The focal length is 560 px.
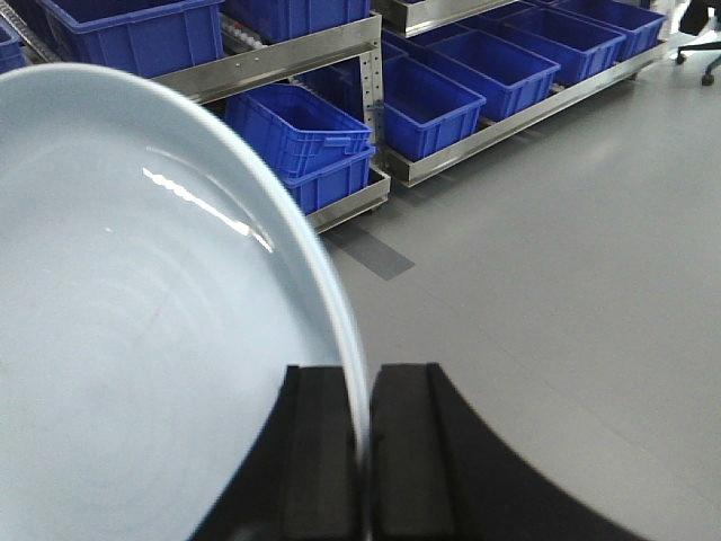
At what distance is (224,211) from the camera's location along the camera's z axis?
0.494ft

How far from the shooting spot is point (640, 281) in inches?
70.34

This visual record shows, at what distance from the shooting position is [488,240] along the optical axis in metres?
1.932

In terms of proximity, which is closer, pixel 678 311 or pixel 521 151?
pixel 678 311

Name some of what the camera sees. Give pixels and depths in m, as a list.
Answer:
- glossy pale blue-white round plate (136, 339): 0.160 m

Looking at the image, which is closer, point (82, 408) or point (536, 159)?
point (82, 408)

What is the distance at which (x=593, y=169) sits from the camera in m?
2.266

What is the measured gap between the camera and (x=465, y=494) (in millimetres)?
74

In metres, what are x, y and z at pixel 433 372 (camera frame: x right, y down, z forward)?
(0.015, 0.024, 0.110)

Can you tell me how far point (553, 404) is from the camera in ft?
4.736

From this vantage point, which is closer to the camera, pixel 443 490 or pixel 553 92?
pixel 443 490

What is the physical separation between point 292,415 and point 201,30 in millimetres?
1228

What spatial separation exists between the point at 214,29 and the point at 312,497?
4.119ft

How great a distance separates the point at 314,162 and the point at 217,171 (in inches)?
55.31

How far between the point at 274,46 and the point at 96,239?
1242 mm

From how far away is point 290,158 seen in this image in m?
1.467

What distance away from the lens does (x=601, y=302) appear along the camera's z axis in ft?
5.634

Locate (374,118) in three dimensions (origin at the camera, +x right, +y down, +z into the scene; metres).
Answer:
(0.046, -0.418, 1.748)
